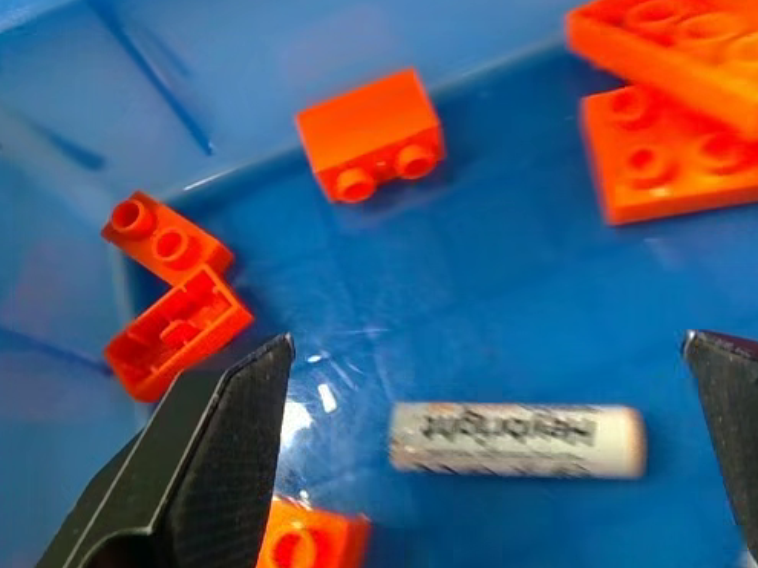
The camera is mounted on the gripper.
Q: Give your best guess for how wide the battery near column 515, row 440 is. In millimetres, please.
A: ~15 mm
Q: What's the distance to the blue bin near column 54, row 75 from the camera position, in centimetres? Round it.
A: ~13 cm
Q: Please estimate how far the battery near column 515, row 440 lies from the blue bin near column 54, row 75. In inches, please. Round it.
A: ~5 in
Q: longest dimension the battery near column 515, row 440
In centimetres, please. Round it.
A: ~5 cm
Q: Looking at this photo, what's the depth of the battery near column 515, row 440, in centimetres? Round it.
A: ~13 cm
